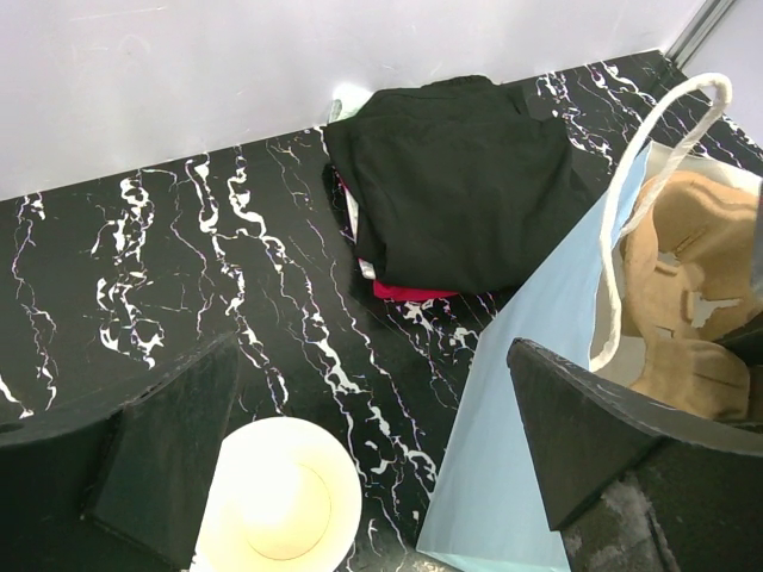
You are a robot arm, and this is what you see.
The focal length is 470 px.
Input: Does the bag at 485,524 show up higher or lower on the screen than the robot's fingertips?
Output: lower
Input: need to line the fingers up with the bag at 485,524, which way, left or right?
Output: right
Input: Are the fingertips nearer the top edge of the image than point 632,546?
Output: yes
